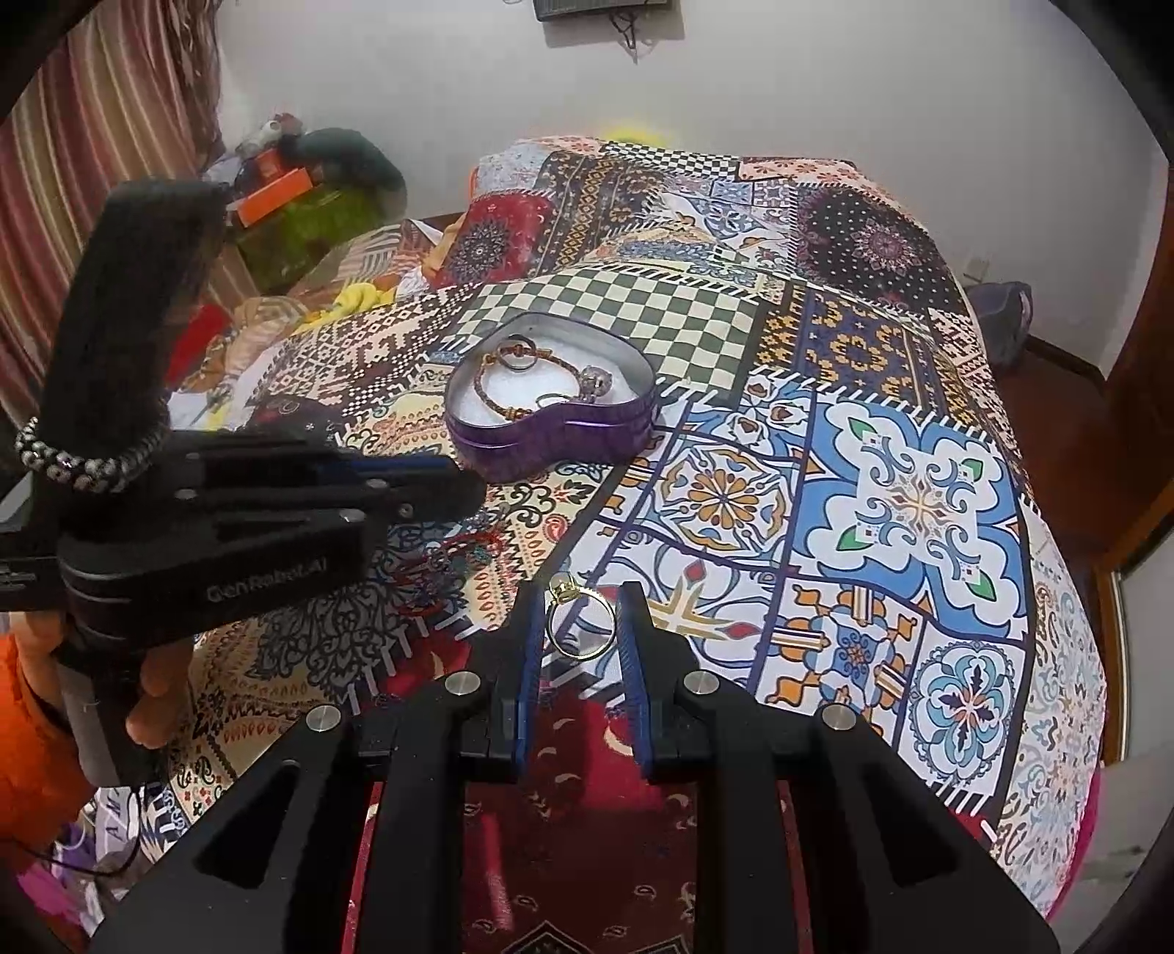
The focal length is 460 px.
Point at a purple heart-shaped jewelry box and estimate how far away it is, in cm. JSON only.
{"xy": [569, 428], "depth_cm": 20.1}
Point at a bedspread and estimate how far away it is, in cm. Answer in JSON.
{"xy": [825, 511], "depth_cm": 18.1}
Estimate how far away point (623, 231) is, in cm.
50.6
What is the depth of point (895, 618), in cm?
13.2
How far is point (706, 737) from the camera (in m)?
0.066
